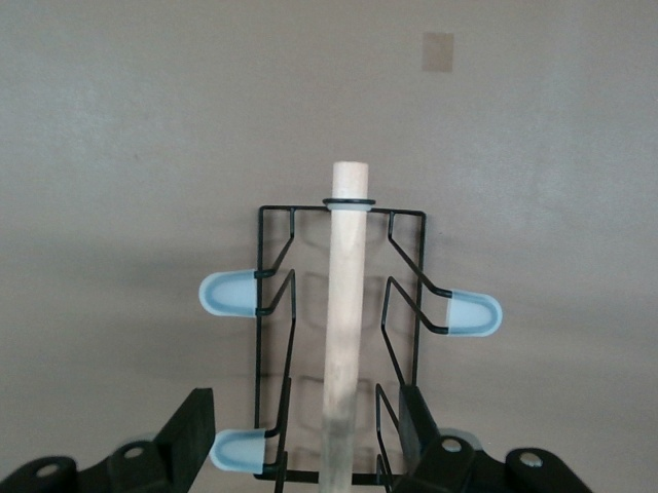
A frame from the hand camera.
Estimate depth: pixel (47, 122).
About 31.7cm from the camera.

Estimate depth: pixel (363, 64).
About 31.0cm from the camera.

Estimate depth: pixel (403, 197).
About 31.9cm from the camera.

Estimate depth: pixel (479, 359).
About 32.9cm from the camera.

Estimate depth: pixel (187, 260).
About 32.5cm from the camera.

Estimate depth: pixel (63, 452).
About 33.9cm from the camera.

